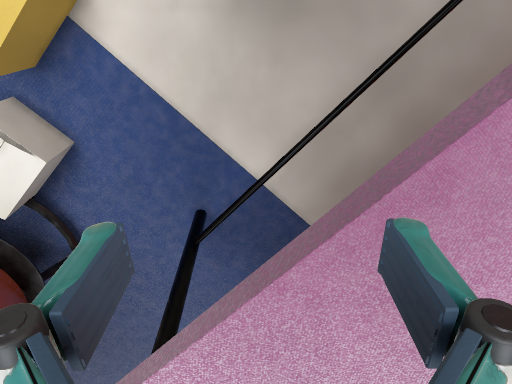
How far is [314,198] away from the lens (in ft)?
4.559

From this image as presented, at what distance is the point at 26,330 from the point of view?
3.36 inches

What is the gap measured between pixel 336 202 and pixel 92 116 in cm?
96.5

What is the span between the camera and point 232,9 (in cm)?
107.9

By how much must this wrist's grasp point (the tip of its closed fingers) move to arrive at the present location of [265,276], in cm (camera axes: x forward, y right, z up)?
(41.3, 1.5, -11.2)

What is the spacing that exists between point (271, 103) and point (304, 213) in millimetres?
469

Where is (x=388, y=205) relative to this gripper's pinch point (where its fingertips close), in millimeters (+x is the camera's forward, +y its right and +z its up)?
(322, 174, 3)

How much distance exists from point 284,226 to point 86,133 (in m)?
0.832

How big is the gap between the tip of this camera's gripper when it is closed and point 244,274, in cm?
147.4

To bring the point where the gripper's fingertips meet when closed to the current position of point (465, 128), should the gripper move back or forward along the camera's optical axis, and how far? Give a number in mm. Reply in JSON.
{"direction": "forward", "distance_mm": 281}

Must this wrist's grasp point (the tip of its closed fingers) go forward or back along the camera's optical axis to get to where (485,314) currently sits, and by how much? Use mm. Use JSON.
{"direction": "back", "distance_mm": 49}

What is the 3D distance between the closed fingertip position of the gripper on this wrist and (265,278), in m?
0.425

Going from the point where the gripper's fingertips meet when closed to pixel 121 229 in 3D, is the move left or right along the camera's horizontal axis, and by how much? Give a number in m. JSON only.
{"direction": "left", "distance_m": 0.049}

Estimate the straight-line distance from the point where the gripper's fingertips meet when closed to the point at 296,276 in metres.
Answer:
0.398

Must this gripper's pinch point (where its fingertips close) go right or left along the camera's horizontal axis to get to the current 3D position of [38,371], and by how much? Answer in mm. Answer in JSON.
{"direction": "left", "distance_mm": 47}

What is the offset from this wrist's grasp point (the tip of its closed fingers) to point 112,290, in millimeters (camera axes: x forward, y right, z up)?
(-16, -48, -13)

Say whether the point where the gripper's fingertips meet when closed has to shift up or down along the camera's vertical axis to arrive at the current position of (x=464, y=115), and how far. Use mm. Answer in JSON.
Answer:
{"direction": "up", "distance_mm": 115}

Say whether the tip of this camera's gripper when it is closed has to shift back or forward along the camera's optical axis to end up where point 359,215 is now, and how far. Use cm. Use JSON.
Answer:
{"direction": "forward", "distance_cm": 33.0}

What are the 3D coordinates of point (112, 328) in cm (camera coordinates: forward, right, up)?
(173.6, -71.3, -67.9)

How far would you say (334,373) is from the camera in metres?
0.619
